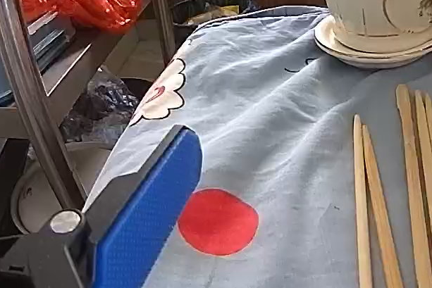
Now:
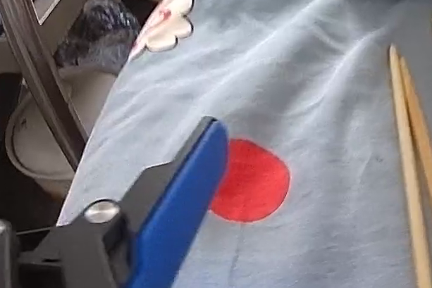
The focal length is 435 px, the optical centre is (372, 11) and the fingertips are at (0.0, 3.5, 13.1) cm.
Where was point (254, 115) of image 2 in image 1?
[230, 172]
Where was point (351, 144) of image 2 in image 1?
[313, 196]
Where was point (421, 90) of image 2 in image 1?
[378, 151]
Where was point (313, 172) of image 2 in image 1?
[278, 217]
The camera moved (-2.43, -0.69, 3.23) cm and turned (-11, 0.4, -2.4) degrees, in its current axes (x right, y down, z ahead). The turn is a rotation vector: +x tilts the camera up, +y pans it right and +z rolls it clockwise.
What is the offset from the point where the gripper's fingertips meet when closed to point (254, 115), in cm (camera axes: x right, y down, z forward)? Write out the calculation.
In image 1: (230, 172)
Lens distortion: too large to triangulate
Estimated depth ≈ 18.1 cm
Right of the camera ≈ -5.1 cm
Down from the camera ≈ 4.6 cm
From the fingertips = (right, down, depth) - fingertips = (-5.1, 4.6, 18.1) - (0.0, 3.5, 13.1) = (-5.1, 1.1, 5.0) cm
If I closed now, would that point be between the fingertips? no
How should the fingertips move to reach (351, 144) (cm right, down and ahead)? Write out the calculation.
In image 1: (313, 196)
Lens distortion: too large to triangulate
Estimated depth ≈ 17.7 cm
Right of the camera ≈ -0.8 cm
Down from the camera ≈ 5.6 cm
From the fingertips = (right, down, depth) - fingertips = (-0.8, 5.6, 17.7) - (0.0, 3.5, 13.1) = (-0.8, 2.1, 4.6) cm
If I closed now, would that point be between the fingertips? no
